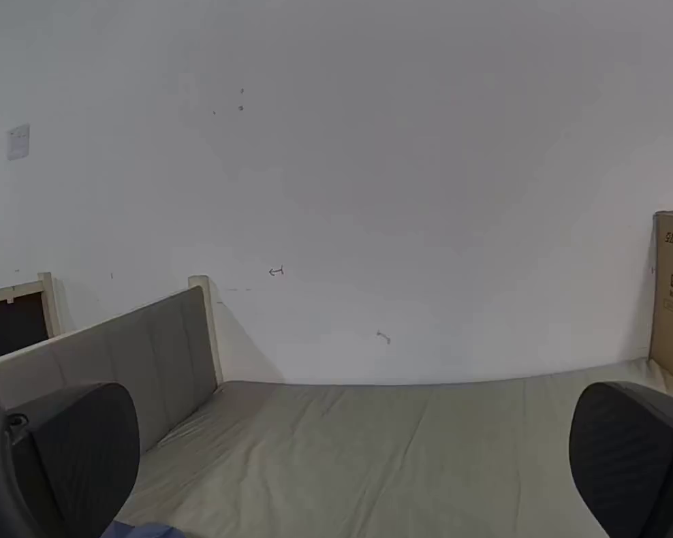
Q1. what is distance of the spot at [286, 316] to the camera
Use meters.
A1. 1.28 metres

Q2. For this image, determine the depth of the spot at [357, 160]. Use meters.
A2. 1.15 metres

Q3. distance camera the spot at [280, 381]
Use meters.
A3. 1.33 metres

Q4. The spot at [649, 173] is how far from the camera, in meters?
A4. 0.96 metres

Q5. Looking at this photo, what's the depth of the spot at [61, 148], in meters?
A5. 1.38 metres

